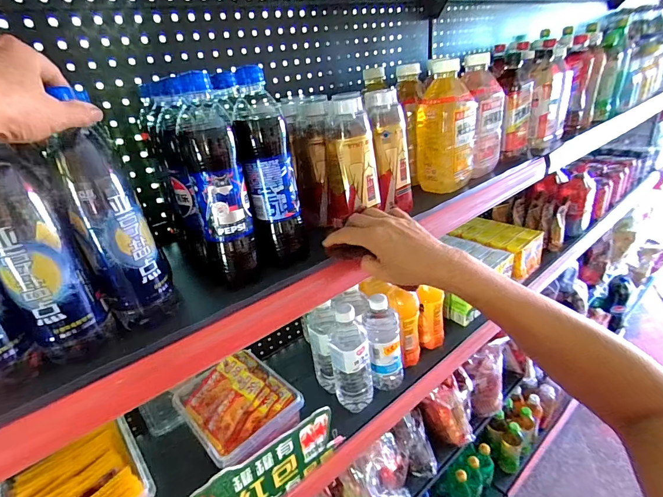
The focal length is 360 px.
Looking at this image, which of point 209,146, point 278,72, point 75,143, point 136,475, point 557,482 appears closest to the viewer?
point 75,143

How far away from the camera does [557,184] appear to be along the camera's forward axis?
1.23 m

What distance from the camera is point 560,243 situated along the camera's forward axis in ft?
3.66

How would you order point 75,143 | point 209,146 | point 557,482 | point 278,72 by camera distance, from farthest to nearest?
point 557,482 → point 278,72 → point 209,146 → point 75,143

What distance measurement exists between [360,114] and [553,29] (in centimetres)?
122.7

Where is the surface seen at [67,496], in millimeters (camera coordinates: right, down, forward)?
(-353, 331, 475)

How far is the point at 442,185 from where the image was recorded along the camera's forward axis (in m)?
0.63

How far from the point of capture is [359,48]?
0.75m

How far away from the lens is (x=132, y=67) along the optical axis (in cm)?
51.1

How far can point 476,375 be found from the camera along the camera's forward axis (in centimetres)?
99.5

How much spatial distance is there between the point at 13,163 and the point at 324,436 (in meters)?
0.53

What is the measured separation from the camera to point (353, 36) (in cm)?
73.4

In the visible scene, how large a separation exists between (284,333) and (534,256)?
72.6 cm

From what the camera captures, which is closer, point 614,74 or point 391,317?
point 391,317

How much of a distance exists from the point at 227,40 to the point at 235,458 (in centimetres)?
64.2

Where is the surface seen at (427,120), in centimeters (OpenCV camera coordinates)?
(16.0, -21.5, 60.0)

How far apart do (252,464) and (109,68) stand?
0.58 meters

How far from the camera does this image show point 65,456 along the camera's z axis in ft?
1.74

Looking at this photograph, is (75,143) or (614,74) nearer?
(75,143)

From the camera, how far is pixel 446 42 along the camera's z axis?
919 millimetres

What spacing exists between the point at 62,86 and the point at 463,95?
1.768 feet

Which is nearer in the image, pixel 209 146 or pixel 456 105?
pixel 209 146

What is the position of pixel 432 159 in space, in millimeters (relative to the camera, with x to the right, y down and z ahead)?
(176, -154, 621)
